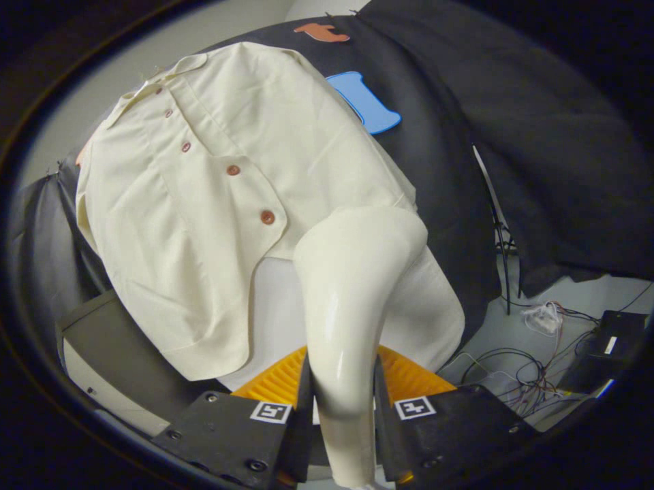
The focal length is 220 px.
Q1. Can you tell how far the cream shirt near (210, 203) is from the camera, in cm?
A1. 20.3 centimeters

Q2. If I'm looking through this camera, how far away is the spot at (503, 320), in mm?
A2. 834 millimeters

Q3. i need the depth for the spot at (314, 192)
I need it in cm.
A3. 22.4 centimeters

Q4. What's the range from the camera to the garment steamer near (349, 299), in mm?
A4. 110 millimeters

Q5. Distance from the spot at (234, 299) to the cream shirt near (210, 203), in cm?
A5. 11.3 centimeters

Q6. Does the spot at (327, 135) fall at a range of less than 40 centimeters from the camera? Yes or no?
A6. yes

